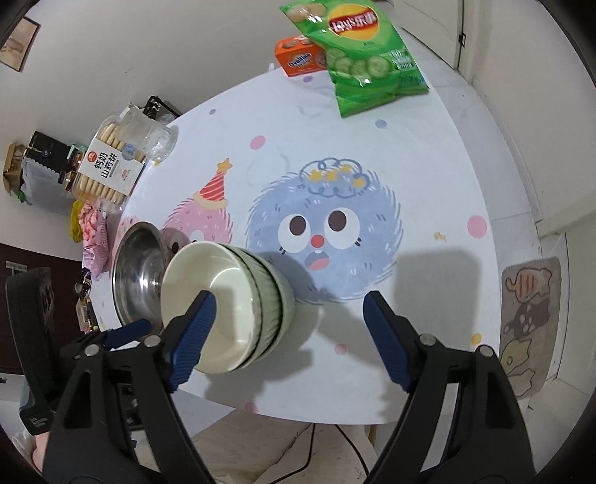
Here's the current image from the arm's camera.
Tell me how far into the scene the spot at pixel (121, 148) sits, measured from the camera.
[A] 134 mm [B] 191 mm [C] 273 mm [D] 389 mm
[D] 389 mm
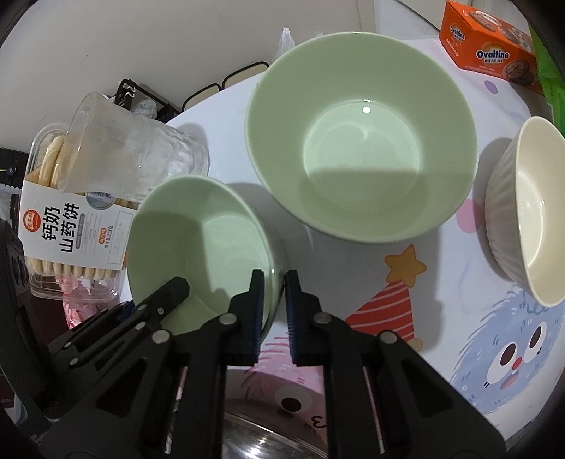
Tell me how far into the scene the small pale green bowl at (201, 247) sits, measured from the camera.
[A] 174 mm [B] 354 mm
[A] 174 mm
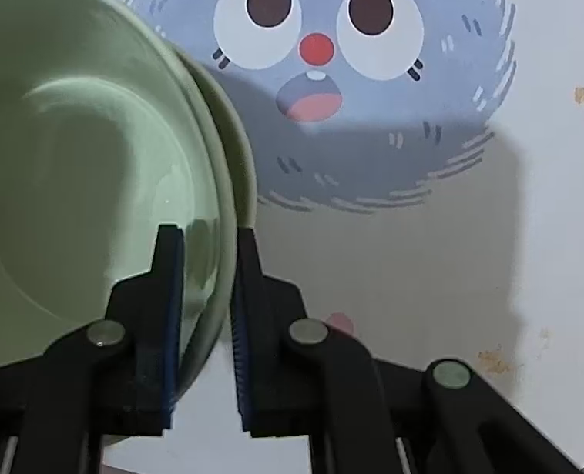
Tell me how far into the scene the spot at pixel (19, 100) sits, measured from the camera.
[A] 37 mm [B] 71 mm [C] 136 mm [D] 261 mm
[C] 136 mm
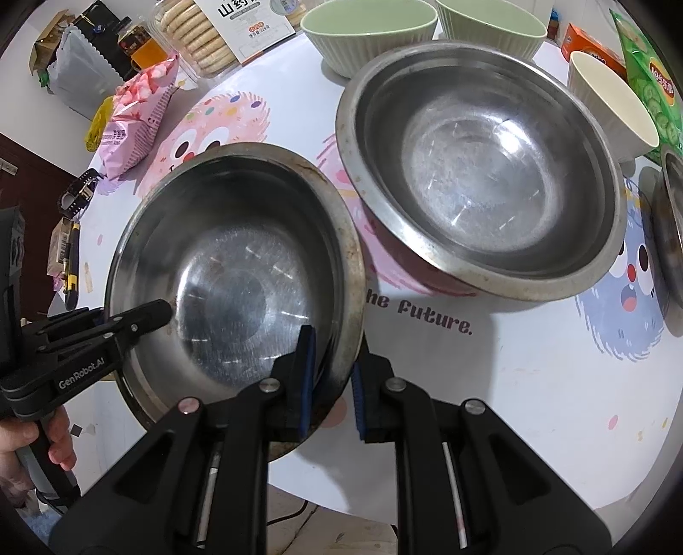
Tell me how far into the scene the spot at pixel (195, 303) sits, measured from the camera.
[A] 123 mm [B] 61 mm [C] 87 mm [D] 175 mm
[D] 175 mm
